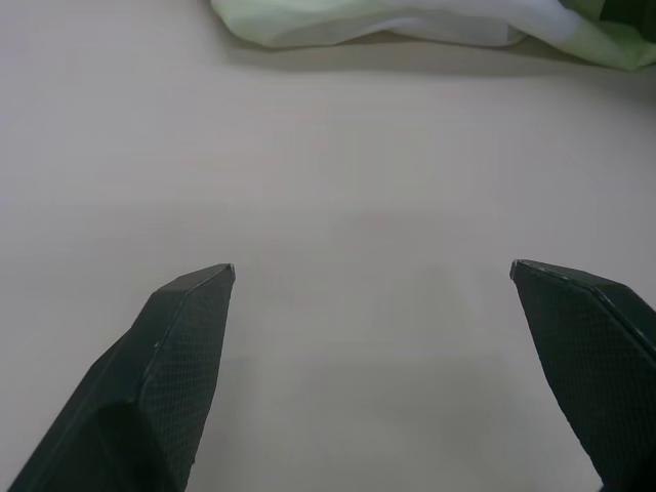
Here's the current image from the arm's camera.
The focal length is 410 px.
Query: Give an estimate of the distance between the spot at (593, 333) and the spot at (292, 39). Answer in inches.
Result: 7.7 in
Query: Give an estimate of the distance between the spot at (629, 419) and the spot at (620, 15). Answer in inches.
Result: 8.0 in
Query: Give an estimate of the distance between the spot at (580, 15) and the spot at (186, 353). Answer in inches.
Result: 8.9 in
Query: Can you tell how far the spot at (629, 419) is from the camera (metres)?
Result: That's 0.061 m.
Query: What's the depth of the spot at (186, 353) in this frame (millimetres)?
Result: 68 mm, roughly.
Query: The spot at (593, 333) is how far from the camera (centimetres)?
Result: I'd estimate 6.9 cm.
